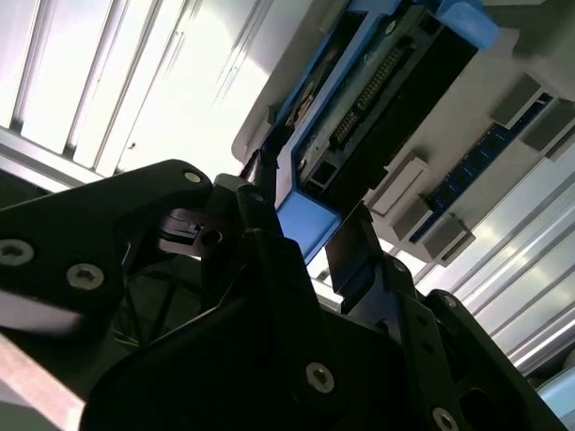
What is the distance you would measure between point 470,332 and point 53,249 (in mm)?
103

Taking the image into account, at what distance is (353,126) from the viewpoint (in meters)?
0.126

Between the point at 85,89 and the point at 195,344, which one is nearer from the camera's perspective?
the point at 195,344

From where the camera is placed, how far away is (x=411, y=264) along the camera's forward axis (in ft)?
1.141

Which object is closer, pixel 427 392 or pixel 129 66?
pixel 427 392

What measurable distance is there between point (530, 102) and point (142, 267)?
0.860 ft

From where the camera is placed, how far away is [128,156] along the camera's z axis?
0.291 m

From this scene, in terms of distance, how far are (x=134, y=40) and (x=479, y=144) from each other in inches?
10.08

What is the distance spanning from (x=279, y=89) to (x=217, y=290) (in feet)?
0.649

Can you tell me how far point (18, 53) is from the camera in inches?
9.91

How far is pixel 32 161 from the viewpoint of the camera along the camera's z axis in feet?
0.949

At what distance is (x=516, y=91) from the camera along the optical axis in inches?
10.17

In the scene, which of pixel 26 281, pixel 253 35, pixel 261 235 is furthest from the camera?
pixel 253 35

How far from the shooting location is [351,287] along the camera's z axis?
126mm

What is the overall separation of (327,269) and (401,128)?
0.793 feet

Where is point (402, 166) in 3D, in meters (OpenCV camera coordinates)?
(0.087, -0.037, 0.284)

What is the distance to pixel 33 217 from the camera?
0.222ft

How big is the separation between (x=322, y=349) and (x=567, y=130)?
10.88 inches

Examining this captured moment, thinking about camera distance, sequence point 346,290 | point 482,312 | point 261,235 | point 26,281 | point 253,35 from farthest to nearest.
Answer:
point 482,312, point 253,35, point 346,290, point 261,235, point 26,281

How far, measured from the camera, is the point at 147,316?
127.6cm

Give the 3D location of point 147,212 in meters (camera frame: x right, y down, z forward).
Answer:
(-0.032, -0.001, 0.086)

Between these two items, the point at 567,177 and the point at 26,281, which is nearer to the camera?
the point at 26,281

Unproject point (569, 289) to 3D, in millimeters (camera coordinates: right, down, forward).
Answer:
(279, 73, 368)
